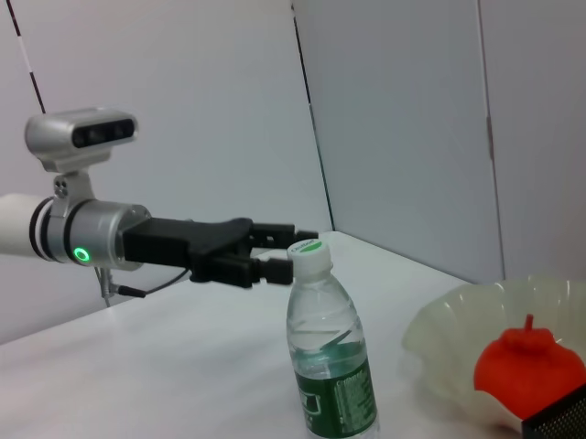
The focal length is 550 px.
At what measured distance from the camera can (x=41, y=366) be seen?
715mm

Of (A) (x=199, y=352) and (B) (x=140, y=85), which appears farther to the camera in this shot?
(B) (x=140, y=85)

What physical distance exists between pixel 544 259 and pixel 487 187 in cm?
10.0

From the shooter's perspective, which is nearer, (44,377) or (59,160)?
(59,160)

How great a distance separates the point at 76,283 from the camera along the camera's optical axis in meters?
0.851

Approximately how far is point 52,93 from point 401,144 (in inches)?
19.59

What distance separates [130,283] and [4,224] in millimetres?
431

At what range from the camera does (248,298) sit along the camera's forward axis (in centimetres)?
79.2

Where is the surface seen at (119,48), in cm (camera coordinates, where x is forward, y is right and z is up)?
(82.1, -26.4, 25.3)

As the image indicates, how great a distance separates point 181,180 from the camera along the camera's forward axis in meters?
0.888

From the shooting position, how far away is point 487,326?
1.824 feet

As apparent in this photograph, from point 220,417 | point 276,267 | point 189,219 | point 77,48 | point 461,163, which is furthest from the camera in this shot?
point 189,219

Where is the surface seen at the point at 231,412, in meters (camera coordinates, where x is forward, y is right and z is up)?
(0.542, -0.066, -0.187)

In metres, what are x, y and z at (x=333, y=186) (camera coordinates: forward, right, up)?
(0.963, 0.060, 0.060)

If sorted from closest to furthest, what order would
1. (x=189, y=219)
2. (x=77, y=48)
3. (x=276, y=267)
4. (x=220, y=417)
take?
(x=276, y=267)
(x=220, y=417)
(x=77, y=48)
(x=189, y=219)

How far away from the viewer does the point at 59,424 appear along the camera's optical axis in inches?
22.85

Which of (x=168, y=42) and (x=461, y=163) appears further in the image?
(x=168, y=42)

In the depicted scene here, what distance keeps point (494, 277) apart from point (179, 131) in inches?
20.25

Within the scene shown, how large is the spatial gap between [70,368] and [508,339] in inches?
20.57

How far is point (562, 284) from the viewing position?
0.547 m

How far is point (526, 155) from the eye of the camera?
1.853 feet

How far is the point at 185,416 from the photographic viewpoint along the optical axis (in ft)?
1.806

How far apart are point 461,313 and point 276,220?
0.466m
